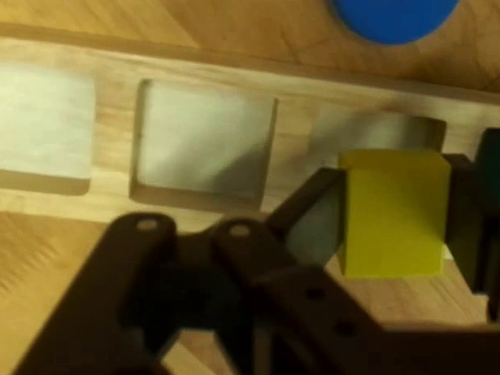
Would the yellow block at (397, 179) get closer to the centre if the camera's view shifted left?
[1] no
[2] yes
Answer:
[1] no
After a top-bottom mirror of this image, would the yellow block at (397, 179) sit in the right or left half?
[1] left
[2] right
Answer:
[2] right
